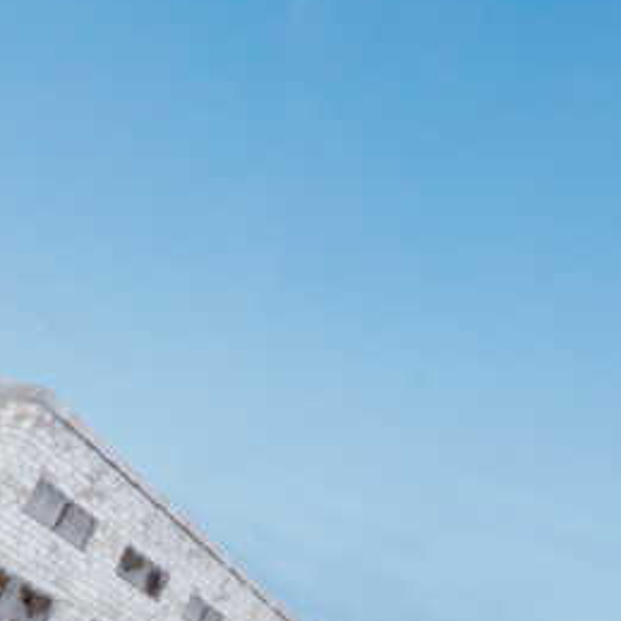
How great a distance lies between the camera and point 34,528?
19.9 m

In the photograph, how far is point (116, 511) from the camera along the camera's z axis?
896 inches

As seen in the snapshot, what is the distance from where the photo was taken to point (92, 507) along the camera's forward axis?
2184 cm

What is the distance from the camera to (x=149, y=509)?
79.3 ft

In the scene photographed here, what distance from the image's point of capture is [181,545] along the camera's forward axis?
2570 centimetres

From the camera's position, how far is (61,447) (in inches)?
817

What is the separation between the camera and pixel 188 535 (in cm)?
2606

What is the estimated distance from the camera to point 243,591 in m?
29.5

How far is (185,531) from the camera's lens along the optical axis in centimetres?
2573
